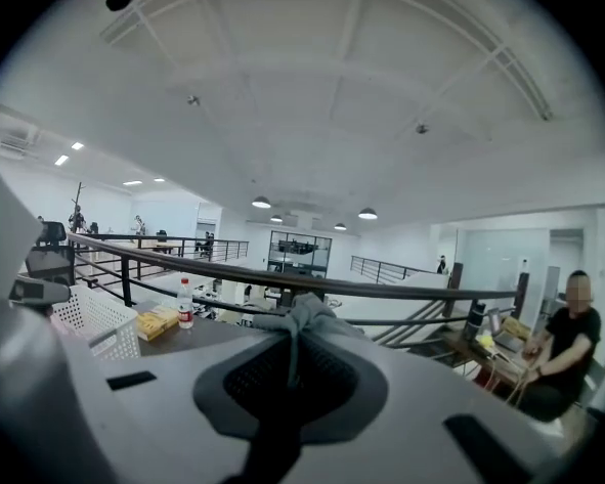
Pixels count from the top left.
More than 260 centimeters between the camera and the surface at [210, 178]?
yes
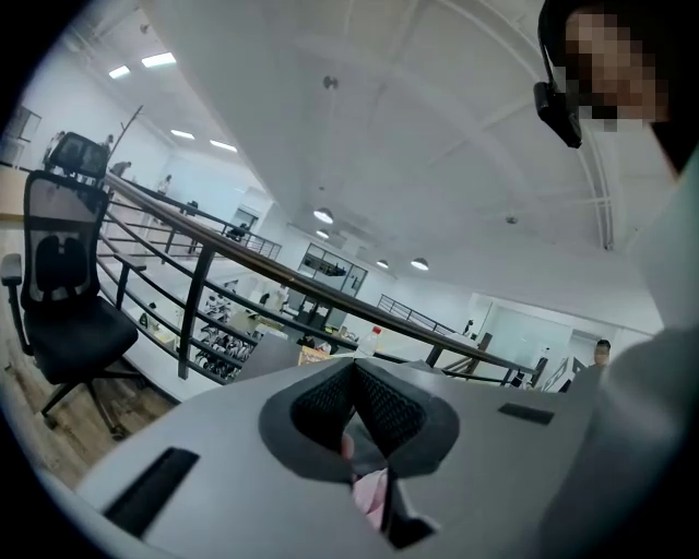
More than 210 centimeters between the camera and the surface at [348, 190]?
yes
